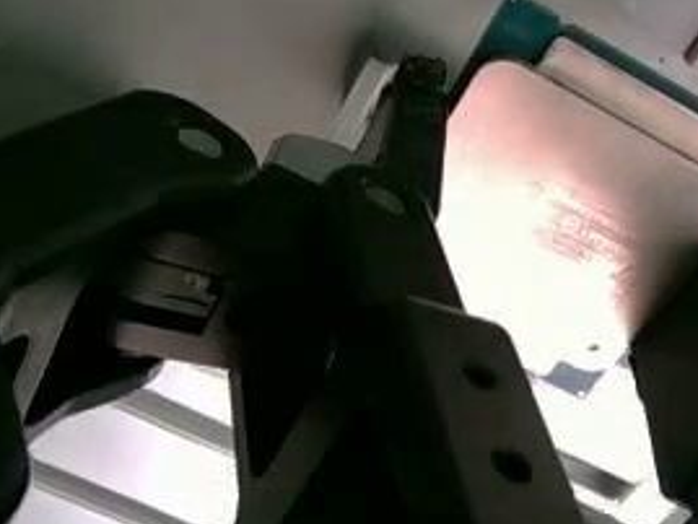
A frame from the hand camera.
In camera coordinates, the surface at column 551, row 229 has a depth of 14 cm.
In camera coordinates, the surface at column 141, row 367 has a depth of 11 cm.
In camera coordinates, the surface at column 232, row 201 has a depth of 11 cm.
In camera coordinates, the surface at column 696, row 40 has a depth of 19 cm.
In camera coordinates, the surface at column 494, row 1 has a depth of 20 cm.
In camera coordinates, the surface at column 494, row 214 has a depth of 14 cm.
